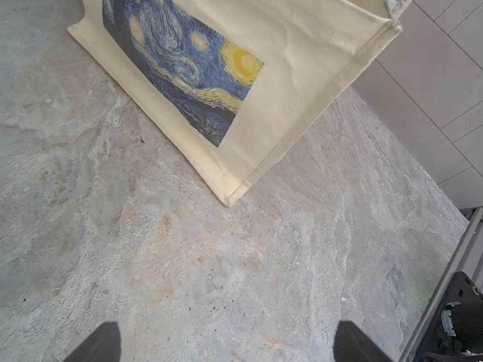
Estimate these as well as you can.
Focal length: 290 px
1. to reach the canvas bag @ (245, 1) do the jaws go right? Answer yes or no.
Yes.
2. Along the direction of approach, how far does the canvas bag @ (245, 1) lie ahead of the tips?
19.1 cm.
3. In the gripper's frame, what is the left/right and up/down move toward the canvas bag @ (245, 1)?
1.3 cm to the right, 9.6 cm up.
